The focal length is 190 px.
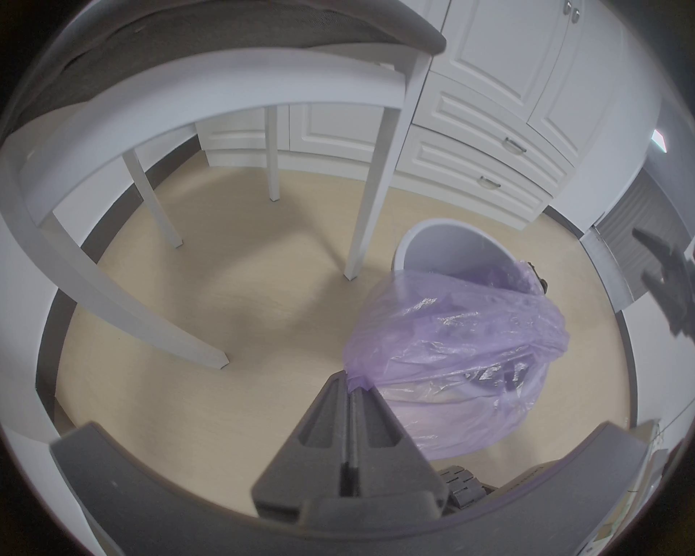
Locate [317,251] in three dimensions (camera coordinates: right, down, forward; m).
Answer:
(-0.077, -0.071, 0.476)

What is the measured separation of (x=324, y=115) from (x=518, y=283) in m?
0.689

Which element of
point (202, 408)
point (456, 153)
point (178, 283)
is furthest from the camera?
point (456, 153)

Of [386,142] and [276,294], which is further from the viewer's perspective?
[276,294]

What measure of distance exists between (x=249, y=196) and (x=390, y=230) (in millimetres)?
482

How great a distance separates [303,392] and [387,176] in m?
0.373

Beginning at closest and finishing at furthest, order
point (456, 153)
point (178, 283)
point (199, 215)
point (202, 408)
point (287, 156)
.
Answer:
point (202, 408)
point (178, 283)
point (199, 215)
point (456, 153)
point (287, 156)

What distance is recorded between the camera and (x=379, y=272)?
18.62 inches

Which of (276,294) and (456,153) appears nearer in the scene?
(276,294)

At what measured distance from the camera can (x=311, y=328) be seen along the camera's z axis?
0.368 m

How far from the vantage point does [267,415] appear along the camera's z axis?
0.268 metres

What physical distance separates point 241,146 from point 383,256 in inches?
26.94

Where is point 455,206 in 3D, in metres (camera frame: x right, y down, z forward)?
(0.486, -0.327, 0.736)

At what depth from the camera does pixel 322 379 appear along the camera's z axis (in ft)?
1.047

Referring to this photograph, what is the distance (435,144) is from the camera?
0.531 m

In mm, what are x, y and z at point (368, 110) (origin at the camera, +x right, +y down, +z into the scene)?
(66, -534, 468)

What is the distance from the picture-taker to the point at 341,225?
0.542 m

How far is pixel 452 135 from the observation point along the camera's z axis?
488 mm

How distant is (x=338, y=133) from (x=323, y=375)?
0.713m

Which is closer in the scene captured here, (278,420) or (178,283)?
(278,420)

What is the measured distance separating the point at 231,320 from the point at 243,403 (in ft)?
0.538

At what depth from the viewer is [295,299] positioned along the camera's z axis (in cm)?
39.5

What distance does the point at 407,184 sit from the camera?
690mm
